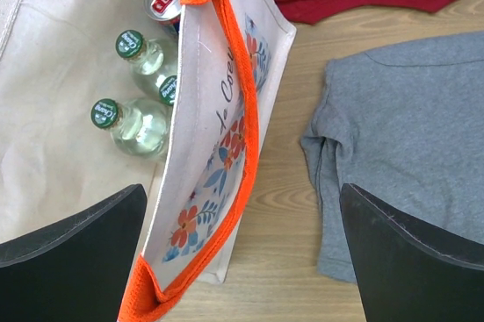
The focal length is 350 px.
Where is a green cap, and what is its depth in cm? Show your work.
Pixel: (130, 40)
Endpoints: (130, 30), (130, 58)
Apparent span = 58 - 30 = 28 px
Actual span ≈ 2.6 cm
Distance = focal length × actual span / apparent span = 350 × 2.6 / 28 = 32.5 cm
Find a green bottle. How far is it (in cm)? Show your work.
Pixel: (138, 124)
Endpoints: (130, 100), (130, 154)
Apparent span = 154 - 100 = 54 px
Actual span ≈ 5.4 cm
Distance = focal length × actual span / apparent span = 350 × 5.4 / 54 = 35.0 cm
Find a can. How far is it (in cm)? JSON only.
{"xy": [162, 7], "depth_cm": 34.6}
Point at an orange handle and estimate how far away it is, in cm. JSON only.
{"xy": [145, 304], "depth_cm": 19.6}
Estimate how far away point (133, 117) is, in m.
0.323
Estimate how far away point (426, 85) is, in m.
0.381
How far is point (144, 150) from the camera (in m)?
0.348
